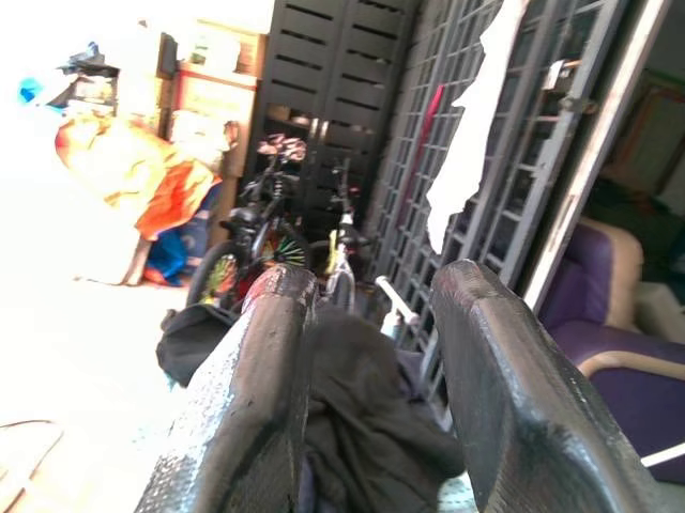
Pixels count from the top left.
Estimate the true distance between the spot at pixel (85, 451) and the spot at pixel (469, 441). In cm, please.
125.5 cm.
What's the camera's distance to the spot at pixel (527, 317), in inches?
2.9 in.
